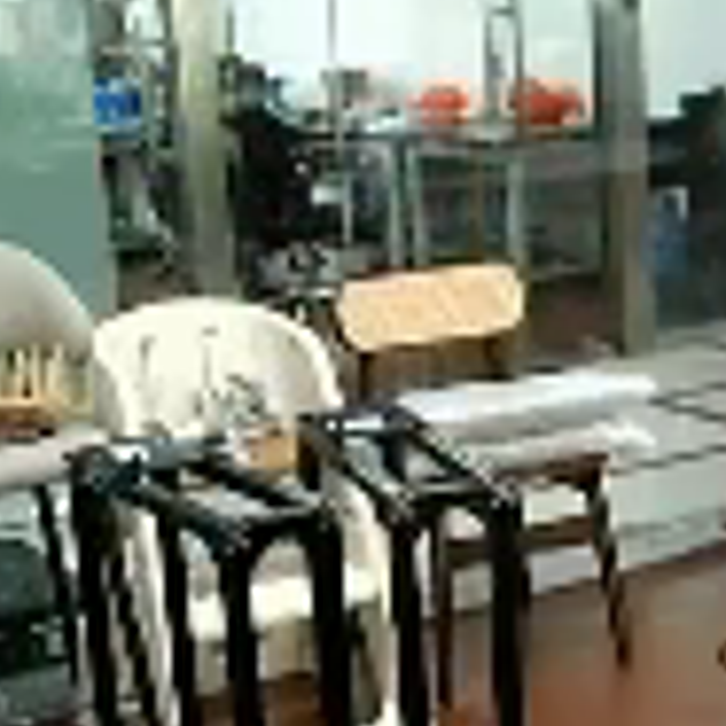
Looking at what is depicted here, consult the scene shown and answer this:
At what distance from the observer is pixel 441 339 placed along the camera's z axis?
3013 millimetres

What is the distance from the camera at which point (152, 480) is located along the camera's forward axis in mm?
2184

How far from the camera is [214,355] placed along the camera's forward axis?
9.004 ft

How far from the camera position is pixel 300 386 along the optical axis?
2746 millimetres

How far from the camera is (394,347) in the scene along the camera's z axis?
9.746ft

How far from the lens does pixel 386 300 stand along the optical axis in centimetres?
296.6

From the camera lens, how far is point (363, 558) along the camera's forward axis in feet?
7.728

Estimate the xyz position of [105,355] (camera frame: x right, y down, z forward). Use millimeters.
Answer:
(-368, -11, 2662)

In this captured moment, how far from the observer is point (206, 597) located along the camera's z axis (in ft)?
7.761

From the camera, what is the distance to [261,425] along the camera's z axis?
2693 millimetres
